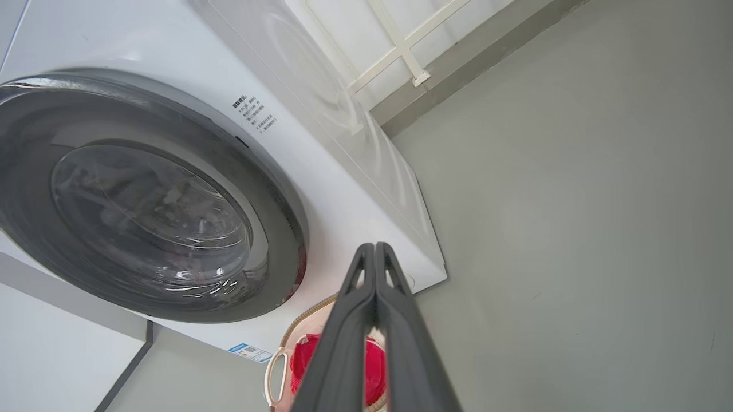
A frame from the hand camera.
Input: Estimate the distance between the camera and the surface at (434,199).
(1) 808mm
(2) 445mm
Output: (1)
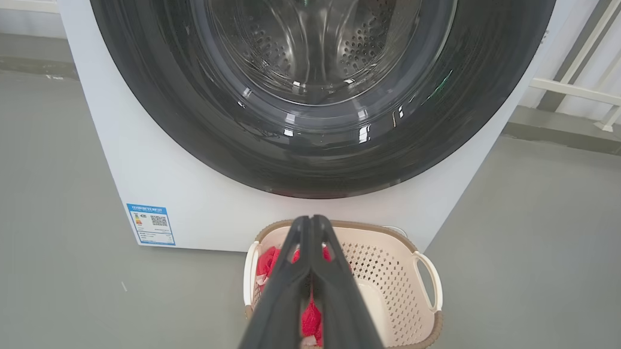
Input: Estimate the distance between the camera and the surface at (386,94).
(1) 445mm
(2) 208mm
(3) 2029mm
(4) 950mm
Output: (1)
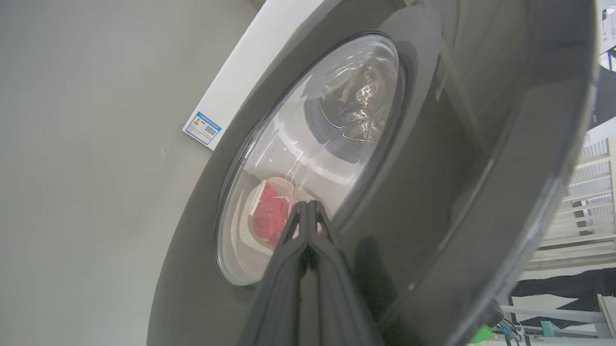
Input: Estimate the distance between the camera and the surface at (117,235).
(1) 2297mm
(2) 1111mm
(3) 537mm
(4) 260mm
Output: (3)
